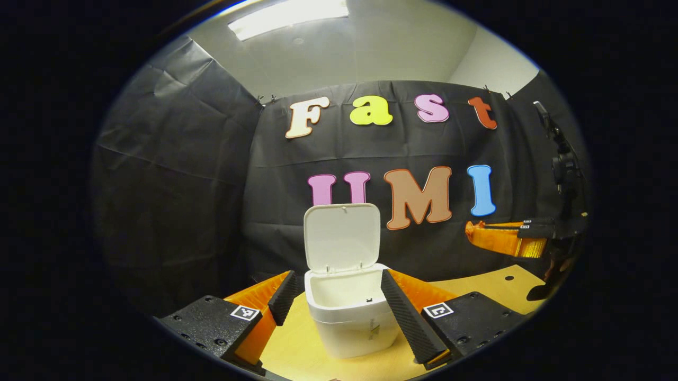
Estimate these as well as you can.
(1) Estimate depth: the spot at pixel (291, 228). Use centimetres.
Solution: Estimated at 82.1 centimetres.
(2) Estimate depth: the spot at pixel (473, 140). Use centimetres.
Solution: Estimated at 60.3 centimetres.
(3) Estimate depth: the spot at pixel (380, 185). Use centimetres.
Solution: Estimated at 75.2 centimetres.
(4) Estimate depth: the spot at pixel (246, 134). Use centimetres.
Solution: Estimated at 86.1 centimetres.
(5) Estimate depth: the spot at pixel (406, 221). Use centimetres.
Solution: Estimated at 70.4 centimetres.
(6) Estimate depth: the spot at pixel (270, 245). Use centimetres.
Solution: Estimated at 82.4 centimetres.
